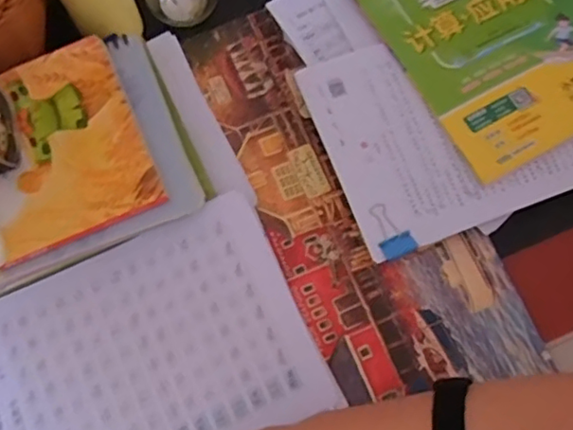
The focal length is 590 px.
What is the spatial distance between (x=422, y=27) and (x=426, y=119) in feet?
0.329

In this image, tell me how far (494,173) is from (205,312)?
293mm

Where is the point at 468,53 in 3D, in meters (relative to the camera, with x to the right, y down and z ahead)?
(0.180, -0.158, 0.586)

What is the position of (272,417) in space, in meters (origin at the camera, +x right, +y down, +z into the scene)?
(-0.011, 0.175, 0.502)

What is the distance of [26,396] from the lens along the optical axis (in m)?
0.524

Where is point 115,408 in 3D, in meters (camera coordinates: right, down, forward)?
(-0.146, 0.168, 0.515)

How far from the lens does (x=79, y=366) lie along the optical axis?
529 millimetres

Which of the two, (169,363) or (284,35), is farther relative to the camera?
(284,35)

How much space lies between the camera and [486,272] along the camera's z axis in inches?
21.46

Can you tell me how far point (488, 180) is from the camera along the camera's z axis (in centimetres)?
54.5

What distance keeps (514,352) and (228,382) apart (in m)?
0.260

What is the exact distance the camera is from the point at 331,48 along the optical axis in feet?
1.997

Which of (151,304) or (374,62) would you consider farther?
(374,62)

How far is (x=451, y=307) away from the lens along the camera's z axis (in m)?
0.538

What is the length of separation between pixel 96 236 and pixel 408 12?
1.222ft

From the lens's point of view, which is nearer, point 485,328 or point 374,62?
point 485,328

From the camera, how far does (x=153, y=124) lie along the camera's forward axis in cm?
55.5

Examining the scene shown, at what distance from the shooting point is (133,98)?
561mm

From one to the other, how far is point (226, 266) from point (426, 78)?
267 millimetres

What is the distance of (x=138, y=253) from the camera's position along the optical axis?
550 mm

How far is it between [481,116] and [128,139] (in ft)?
1.066
